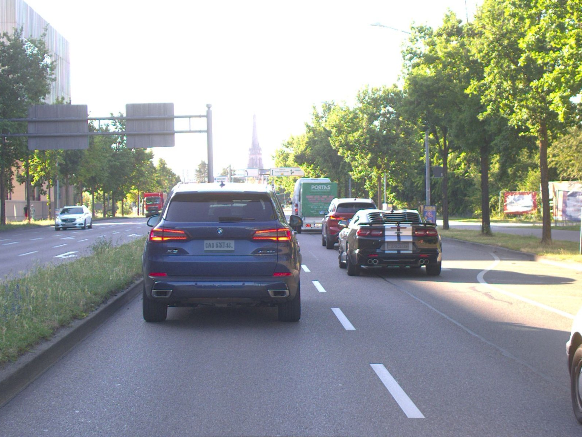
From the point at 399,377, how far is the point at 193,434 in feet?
10.4

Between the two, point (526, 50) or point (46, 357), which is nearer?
point (46, 357)

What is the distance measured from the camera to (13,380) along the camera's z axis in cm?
953

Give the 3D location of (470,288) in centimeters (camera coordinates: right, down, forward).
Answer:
(310, 120, 2156)

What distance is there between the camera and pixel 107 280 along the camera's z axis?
748 inches

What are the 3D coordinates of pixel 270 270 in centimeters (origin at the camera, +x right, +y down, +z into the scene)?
(-24, 59, 1431)

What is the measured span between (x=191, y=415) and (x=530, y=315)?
8.71m

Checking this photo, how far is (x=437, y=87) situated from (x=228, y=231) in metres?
33.9

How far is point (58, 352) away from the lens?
1157 centimetres

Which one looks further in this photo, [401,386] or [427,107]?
[427,107]

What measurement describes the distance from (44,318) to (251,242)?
8.20 ft

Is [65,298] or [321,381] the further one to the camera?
[65,298]

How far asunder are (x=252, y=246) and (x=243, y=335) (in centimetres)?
102

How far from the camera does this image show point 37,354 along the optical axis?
1105cm

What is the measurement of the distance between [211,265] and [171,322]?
1305 millimetres

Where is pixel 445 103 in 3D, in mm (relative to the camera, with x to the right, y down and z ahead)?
(5863, -4326, 47314)

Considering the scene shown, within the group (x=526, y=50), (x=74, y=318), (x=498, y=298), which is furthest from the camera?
(x=526, y=50)

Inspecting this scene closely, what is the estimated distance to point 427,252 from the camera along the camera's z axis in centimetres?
2388

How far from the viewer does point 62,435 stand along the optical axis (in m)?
8.24

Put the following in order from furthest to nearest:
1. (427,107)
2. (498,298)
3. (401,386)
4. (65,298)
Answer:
(427,107), (498,298), (65,298), (401,386)

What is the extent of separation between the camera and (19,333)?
11.9m

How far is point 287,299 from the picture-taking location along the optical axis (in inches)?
567

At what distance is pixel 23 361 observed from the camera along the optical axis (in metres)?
10.6
